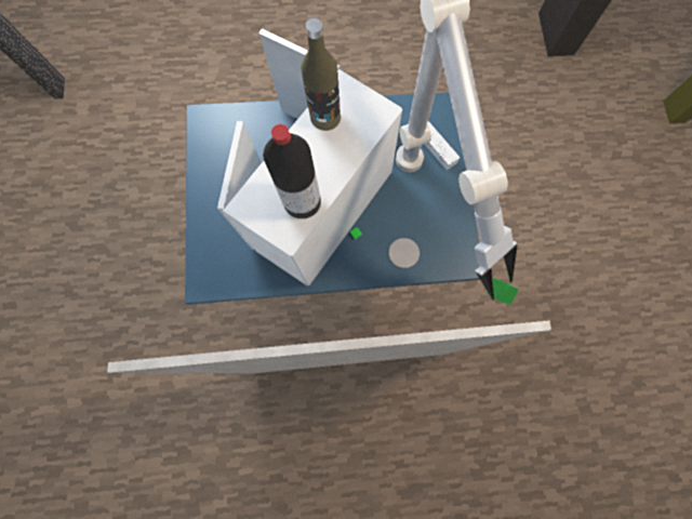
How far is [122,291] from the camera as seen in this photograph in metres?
2.36

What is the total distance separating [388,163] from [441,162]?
218mm

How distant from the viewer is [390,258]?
138.8cm

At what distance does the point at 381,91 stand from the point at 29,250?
2.03 metres

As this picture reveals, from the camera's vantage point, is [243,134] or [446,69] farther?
[243,134]

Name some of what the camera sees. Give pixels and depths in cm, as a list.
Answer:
- box (441, 149): 143.7 cm
- bottle (292, 172): 82.1 cm
- block (504, 291): 106.4 cm

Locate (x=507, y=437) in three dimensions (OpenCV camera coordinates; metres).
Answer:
(0.787, 0.867, 2.130)

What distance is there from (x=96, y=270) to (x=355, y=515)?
1.74 meters

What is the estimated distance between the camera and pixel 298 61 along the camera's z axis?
1.20 meters

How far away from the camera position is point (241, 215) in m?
1.06

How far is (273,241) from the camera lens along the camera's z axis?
1040 millimetres

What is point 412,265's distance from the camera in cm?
138.1

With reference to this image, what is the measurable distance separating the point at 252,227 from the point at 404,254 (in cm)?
52.6

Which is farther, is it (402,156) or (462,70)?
(402,156)

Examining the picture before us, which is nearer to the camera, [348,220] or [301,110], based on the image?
[348,220]

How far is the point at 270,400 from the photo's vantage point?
2.21 metres

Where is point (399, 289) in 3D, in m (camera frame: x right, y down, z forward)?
(0.279, 0.155, 2.324)

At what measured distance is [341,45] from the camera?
106.06 inches
